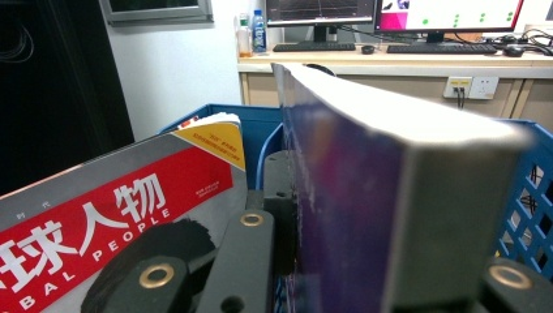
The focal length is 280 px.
[request] What's the camera's distance to the monitor-topped desk located at (391, 59)? Give it in feet. Round it.
[reply] 4 ft.
[request] Can you tell if point (480, 25) is closer to the camera than point (42, 198)?
[reply] No
[request] Distance of point (476, 54) from camera < 6 ft?
[reply] Yes
